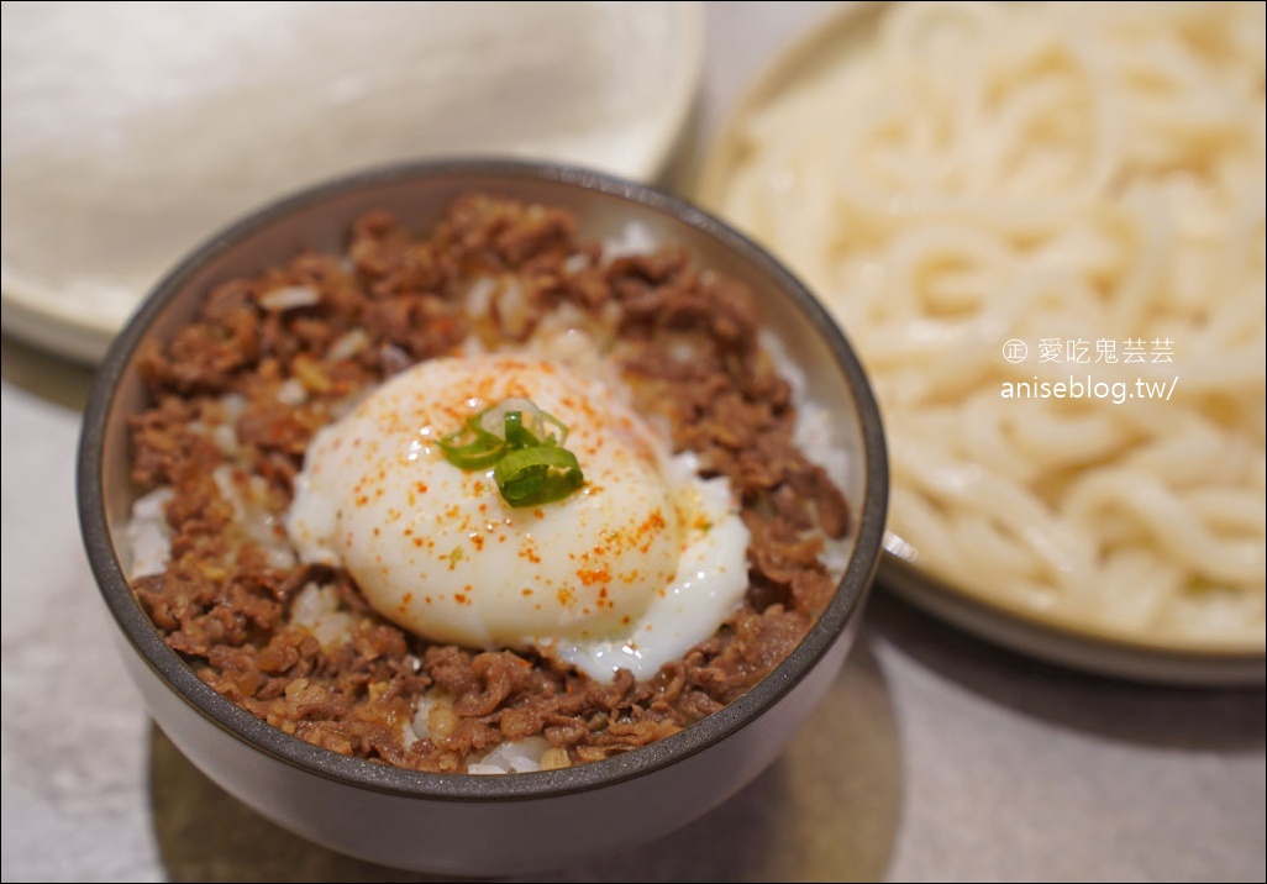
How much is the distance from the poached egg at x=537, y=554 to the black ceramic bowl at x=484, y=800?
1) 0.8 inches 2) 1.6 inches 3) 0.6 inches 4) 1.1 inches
2) 1.6 inches
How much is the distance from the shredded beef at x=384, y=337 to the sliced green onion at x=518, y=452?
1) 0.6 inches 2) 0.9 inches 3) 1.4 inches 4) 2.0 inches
4) 2.0 inches
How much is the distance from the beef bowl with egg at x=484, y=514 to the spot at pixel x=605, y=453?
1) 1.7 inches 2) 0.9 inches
2) 0.9 inches
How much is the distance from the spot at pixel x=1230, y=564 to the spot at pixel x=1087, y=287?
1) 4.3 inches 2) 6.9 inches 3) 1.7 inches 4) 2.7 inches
4) 2.7 inches
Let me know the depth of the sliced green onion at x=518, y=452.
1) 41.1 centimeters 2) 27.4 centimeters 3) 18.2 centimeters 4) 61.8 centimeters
2) 27.4 centimeters
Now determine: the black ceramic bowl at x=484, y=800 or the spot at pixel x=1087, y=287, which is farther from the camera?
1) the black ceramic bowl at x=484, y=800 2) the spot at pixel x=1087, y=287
2) the spot at pixel x=1087, y=287
